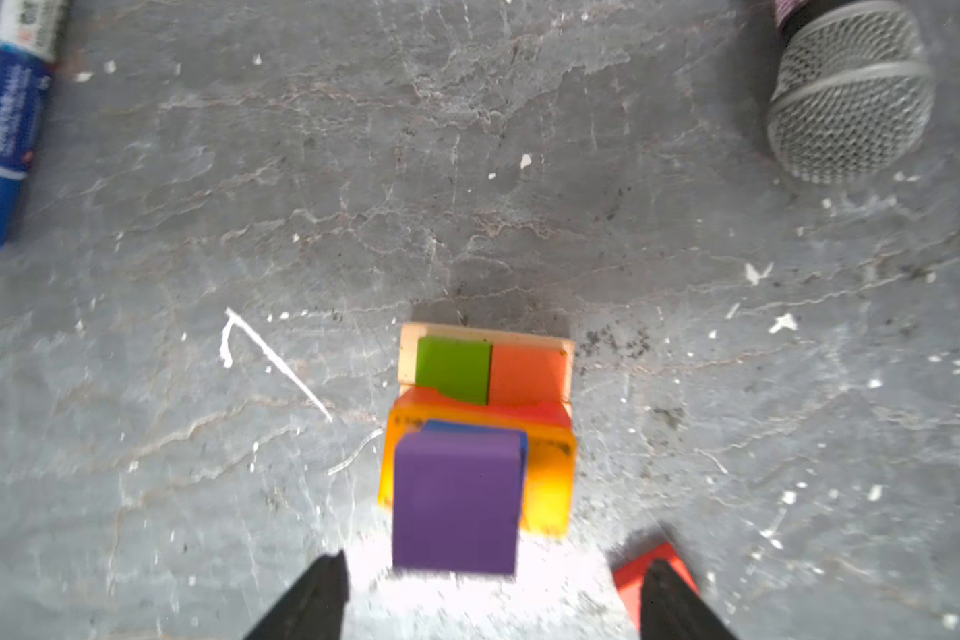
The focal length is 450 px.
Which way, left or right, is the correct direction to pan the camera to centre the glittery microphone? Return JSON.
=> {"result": "right"}
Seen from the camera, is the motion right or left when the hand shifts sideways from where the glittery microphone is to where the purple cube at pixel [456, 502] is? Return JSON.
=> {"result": "left"}
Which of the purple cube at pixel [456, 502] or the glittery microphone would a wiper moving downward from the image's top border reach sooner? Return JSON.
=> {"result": "the glittery microphone"}
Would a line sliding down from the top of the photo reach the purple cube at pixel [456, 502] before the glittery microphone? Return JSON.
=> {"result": "no"}
